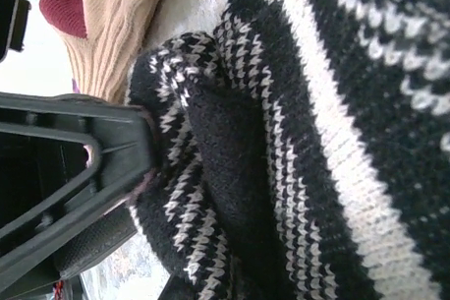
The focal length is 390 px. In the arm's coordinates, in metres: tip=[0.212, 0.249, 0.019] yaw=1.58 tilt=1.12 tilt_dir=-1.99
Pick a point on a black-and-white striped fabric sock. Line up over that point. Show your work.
Black-and-white striped fabric sock: pixel (363, 37)
Where the gripper would land: (254, 272)
Error right in the image: about 0.035 m
Error up in the image: about 0.054 m
Image right, in the arm's axes = (cos(yaw), sin(yaw)) = (cos(1.58), sin(1.58)) = (-0.009, 1.000)
Image up, in the arm's axes = (-sin(yaw), cos(yaw)) = (-1.000, -0.009)
Move = error right * image right + error up * image up = 0.035 * (-0.009, 1.000) + 0.054 * (-1.000, -0.009) = (-0.054, 0.035) m
New position = tip + move = (0.212, 0.249) + (-0.054, 0.035) = (0.158, 0.284) m
Distance to move = sqrt((-0.054)^2 + 0.035^2) = 0.064 m
Lined up before moving (within 0.02 m)? 0.064 >= 0.02, so no
